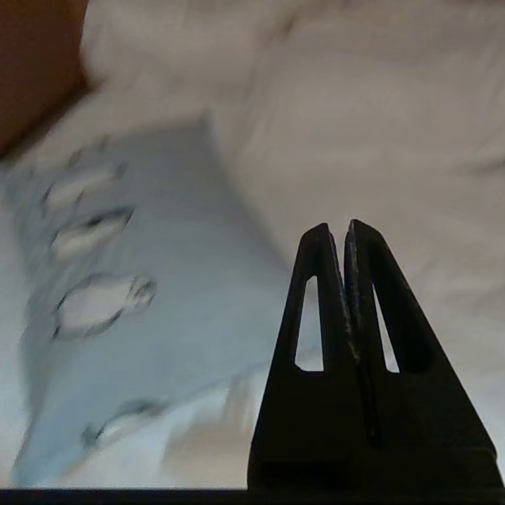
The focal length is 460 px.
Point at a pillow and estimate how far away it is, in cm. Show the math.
Location: (160, 272)
Edge pixels: (28, 325), (281, 259)
Apparent span = √((281 - 28)² + (325 - 259)²) = 261 px
Real span ≈ 30.4 cm
Distance from the camera = focal length × real span / apparent span = 460 × 30.4 / 261 = 53.6 cm
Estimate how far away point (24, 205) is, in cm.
66.7
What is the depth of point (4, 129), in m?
1.856
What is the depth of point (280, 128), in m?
0.976
